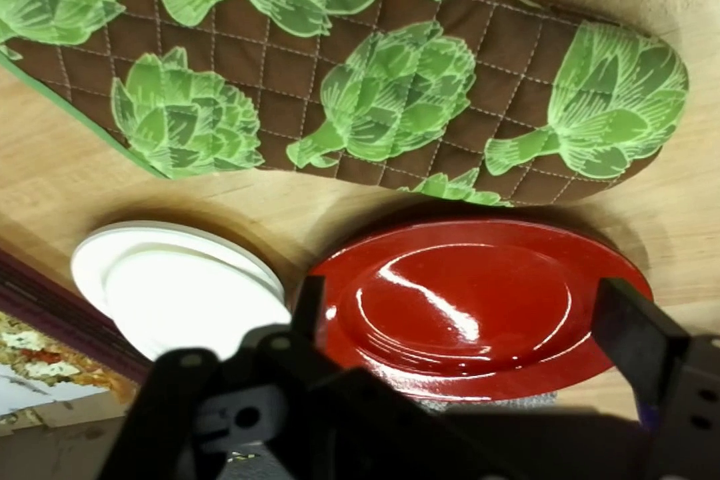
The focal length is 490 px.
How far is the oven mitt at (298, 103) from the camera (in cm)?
21.9
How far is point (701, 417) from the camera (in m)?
0.084
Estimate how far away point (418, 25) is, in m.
0.188
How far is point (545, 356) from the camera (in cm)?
40.5
